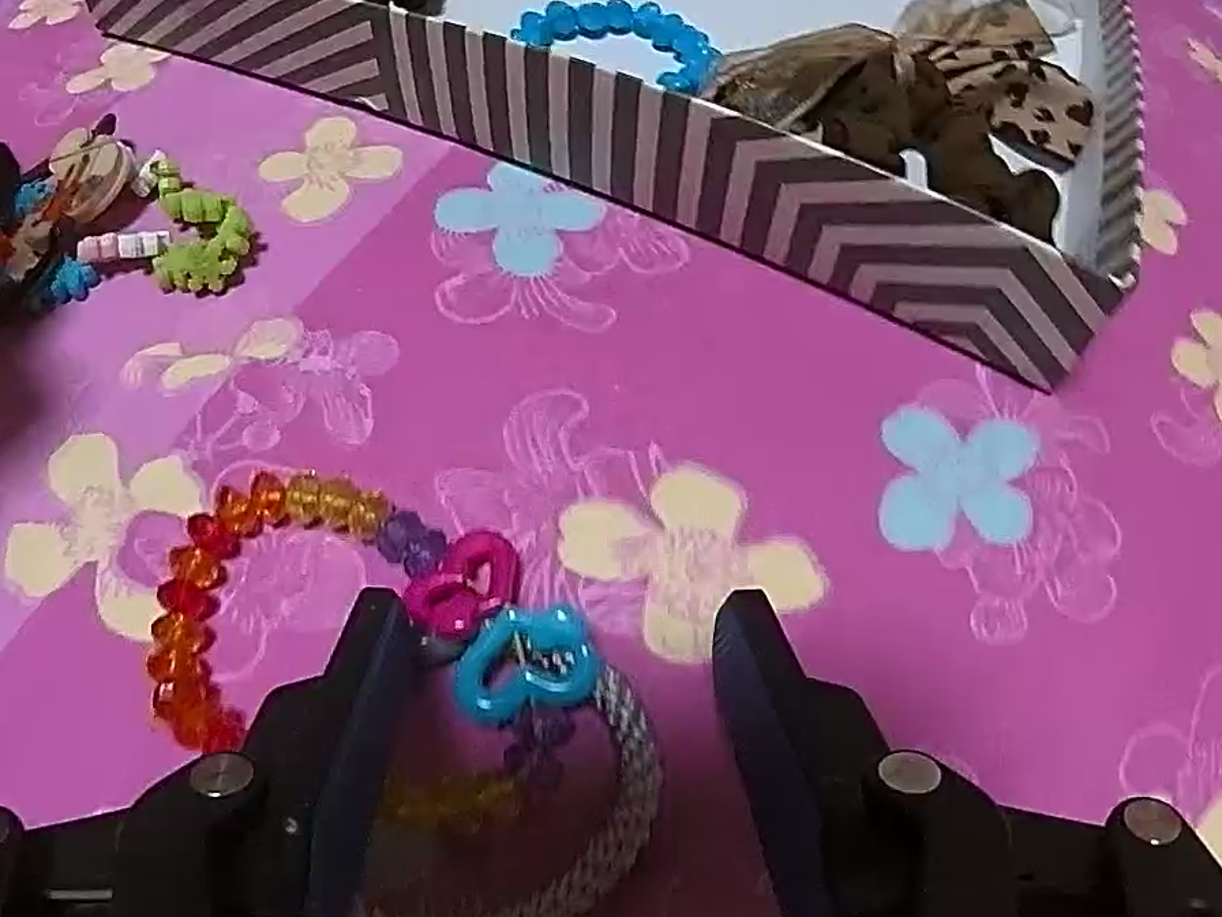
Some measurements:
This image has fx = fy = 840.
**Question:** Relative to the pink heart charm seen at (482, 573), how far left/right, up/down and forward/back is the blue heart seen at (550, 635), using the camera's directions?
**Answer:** 1.1 cm right, then 0.7 cm down, then 1.3 cm back.

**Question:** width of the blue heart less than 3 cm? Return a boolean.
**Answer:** True

